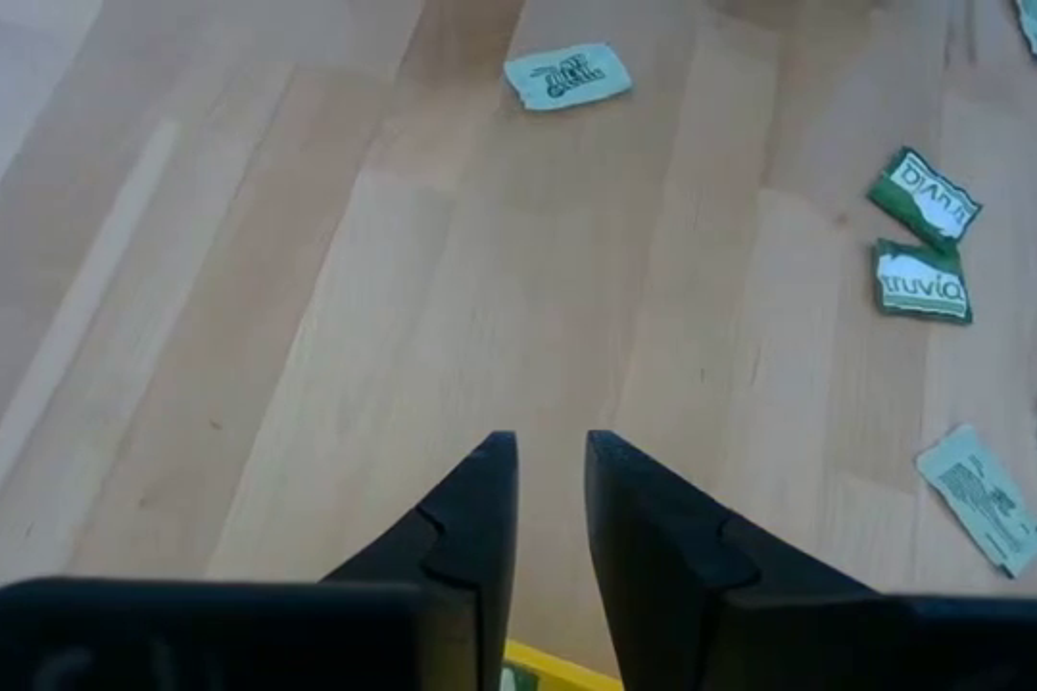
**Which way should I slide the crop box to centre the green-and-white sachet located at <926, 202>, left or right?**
Right.

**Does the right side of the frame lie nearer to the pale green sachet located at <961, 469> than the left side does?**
Yes.

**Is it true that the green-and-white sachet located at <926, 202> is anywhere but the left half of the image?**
Yes.

